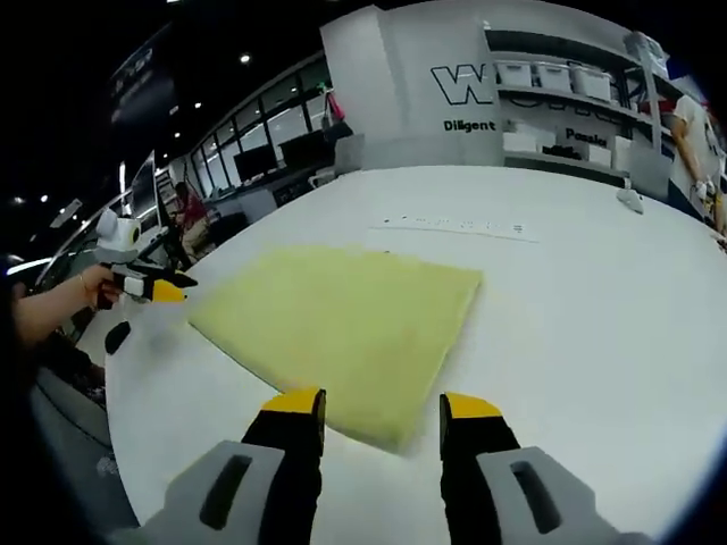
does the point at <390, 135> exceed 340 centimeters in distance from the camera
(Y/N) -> N
